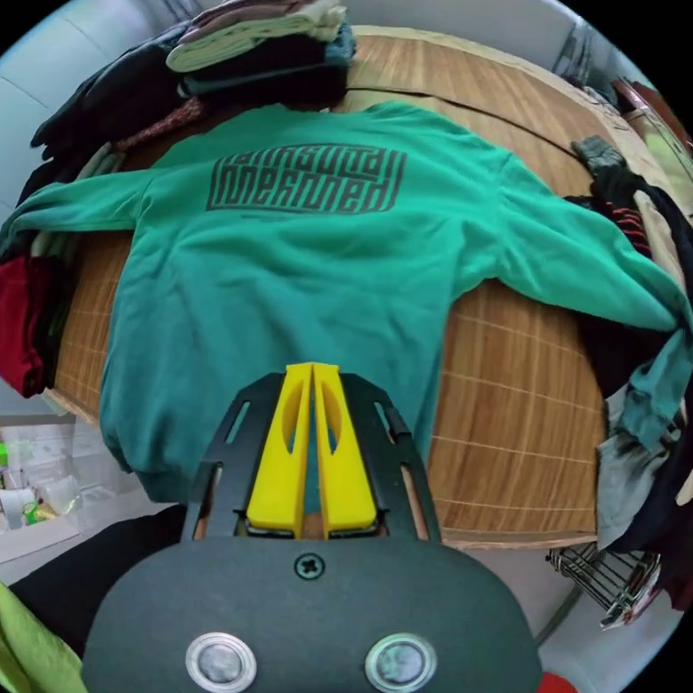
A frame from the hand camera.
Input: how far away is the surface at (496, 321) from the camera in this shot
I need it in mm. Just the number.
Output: 253
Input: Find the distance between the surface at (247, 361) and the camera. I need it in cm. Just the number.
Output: 25.3
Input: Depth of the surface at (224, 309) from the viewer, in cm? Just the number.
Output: 26.7
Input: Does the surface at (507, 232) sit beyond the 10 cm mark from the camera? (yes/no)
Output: yes
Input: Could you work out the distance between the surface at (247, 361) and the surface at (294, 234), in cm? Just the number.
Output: 15.9
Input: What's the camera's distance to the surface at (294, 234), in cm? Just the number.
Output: 27.9
